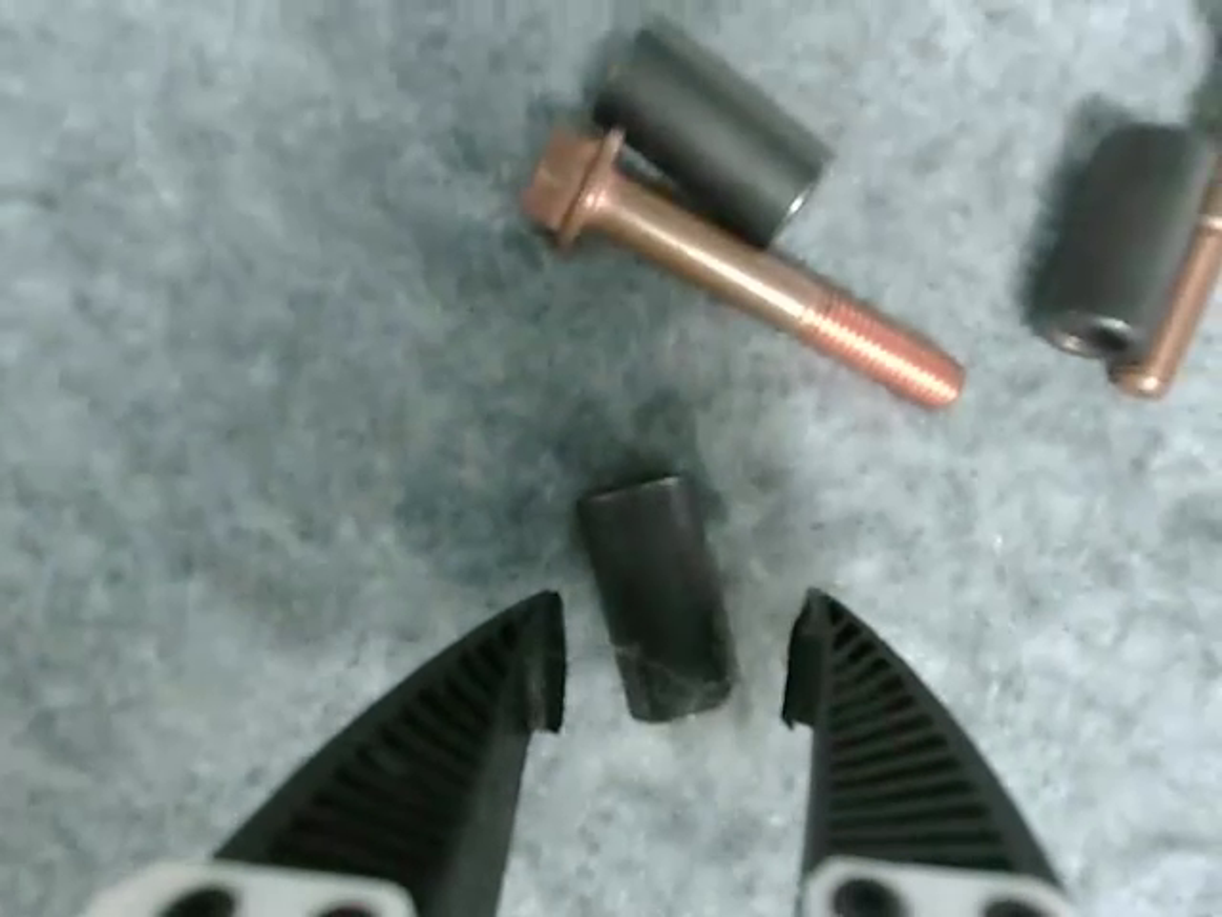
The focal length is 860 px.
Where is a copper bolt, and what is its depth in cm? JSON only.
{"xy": [579, 190], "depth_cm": 11.8}
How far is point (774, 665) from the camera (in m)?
0.134
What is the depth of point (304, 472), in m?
0.123
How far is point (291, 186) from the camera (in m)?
0.125
